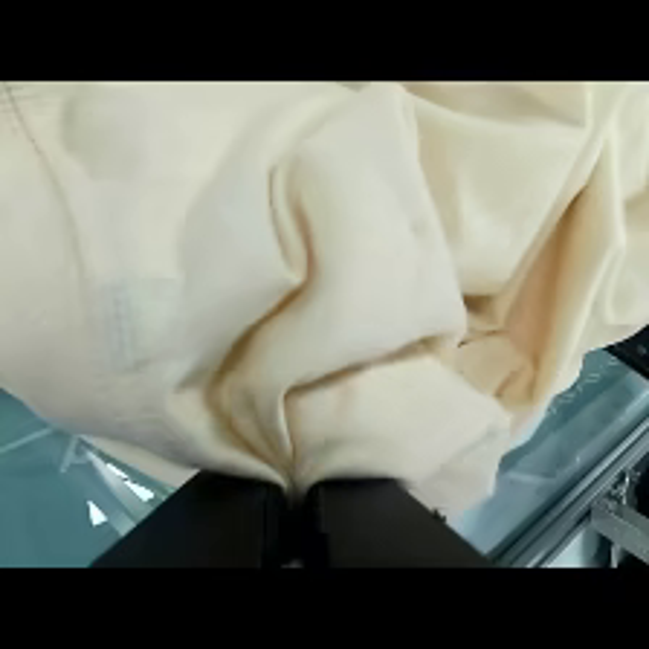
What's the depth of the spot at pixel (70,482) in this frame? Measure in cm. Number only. 19.6
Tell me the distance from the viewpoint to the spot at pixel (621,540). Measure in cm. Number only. 51.9
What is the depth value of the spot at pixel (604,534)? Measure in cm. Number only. 51.9
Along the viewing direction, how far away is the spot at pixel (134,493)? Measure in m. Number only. 0.210
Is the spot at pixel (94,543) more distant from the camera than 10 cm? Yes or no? yes
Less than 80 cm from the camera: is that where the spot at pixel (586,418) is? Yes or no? yes
